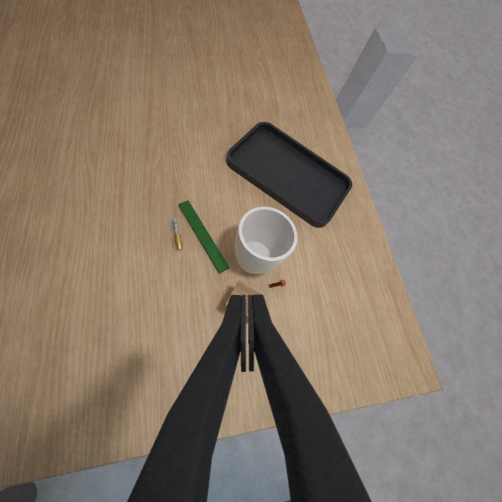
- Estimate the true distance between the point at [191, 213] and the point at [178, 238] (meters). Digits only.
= 0.050
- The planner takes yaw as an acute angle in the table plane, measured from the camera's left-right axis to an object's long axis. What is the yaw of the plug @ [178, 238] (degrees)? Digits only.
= 75
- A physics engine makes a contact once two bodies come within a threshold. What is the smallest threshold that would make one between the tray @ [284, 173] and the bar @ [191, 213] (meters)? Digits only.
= 0.106
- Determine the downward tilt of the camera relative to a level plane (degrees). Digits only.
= 63
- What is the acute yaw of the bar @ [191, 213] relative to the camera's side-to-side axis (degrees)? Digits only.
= 57
